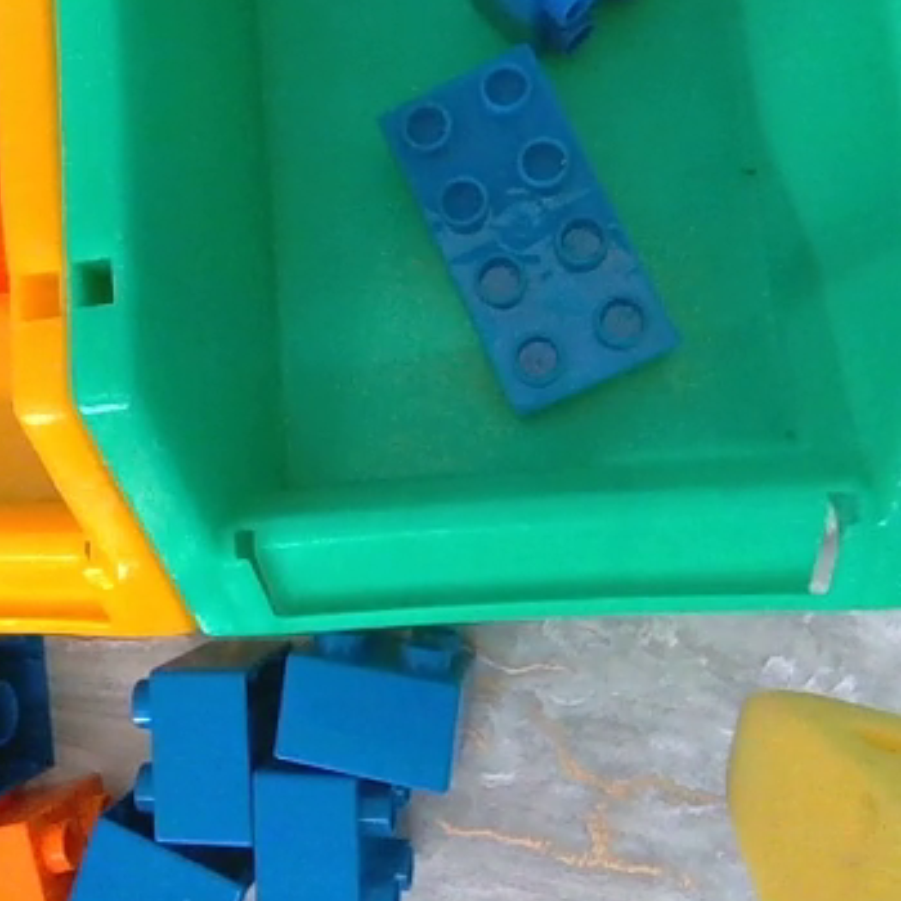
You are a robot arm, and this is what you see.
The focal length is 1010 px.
Q1. To slide the green bin located at (786,117) away from the centre of the photo, which side of it should you push on, left or right?
A1. left

Q2. Which way should the green bin located at (786,117) slide to get closer to the centre of the photo, left or right?
A2. left

